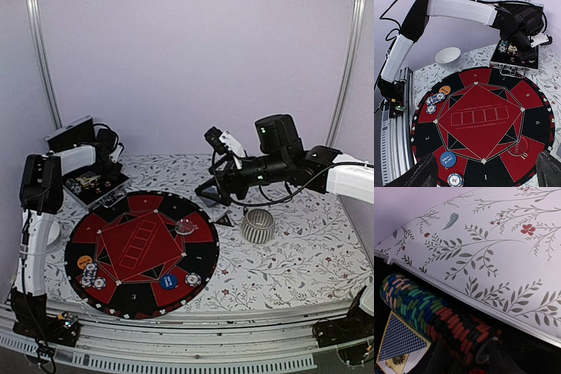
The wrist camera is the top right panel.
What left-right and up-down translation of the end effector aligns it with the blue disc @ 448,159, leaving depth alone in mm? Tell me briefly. Go 104 mm left and 223 mm down.
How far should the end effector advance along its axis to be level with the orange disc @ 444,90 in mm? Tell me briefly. The orange disc @ 444,90 is 392 mm ahead.
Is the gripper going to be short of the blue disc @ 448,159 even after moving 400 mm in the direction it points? no
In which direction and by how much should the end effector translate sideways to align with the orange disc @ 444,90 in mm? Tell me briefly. Roughly 156 mm left for the orange disc @ 444,90.
